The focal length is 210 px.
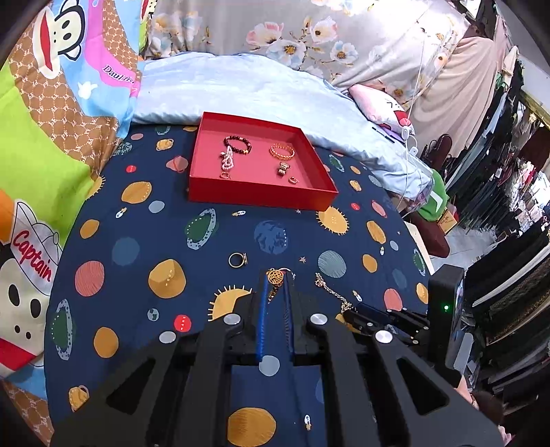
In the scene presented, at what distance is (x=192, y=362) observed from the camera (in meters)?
0.063

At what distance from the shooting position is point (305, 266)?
29.6cm

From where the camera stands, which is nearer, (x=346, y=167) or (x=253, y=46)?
(x=346, y=167)

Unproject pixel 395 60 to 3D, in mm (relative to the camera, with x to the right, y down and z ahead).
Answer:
(738, -999, 843)

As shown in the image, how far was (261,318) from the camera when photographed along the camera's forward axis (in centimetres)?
8.4

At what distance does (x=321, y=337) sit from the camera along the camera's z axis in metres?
0.072

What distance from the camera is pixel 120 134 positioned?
0.340 m

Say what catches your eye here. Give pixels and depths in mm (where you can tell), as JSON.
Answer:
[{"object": "silky floral fabric", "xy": [361, 41]}, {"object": "red tray", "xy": [261, 196], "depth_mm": 319}, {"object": "planet bedspread", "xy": [144, 240], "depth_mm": 235}, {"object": "gold band ring", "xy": [237, 259]}]

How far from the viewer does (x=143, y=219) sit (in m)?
0.254

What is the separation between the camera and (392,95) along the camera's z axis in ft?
3.560

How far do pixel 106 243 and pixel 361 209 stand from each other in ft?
1.531

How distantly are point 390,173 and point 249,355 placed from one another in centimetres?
77.5

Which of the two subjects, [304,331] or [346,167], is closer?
[304,331]

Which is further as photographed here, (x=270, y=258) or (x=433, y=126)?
(x=433, y=126)

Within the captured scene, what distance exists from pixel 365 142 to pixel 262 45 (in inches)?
32.33

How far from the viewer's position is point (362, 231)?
385mm

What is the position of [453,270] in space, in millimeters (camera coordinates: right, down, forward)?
(173, 45, 147)

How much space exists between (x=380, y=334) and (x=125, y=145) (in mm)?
489
